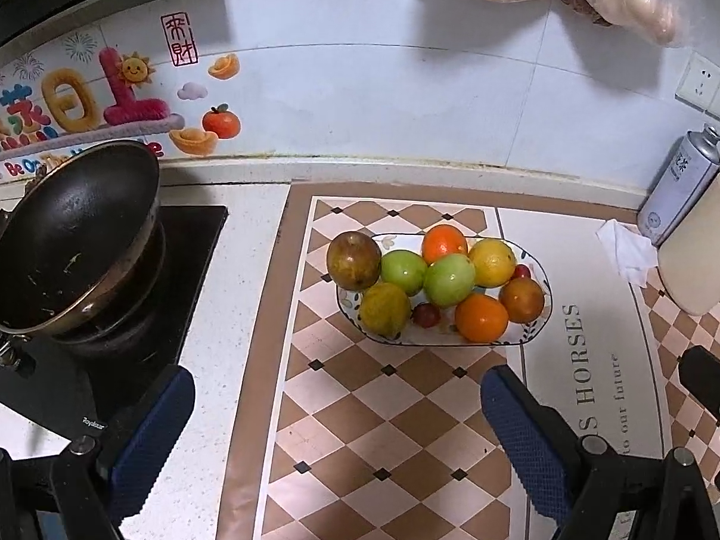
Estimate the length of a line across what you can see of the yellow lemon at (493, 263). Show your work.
Actual size ≈ 6.1 cm
Endpoints: (487, 237), (499, 287)
Apparent size = √((499 - 487)² + (287 - 237)²) = 51 px
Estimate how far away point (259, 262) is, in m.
0.495
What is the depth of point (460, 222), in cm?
51.9
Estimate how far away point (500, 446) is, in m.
0.334
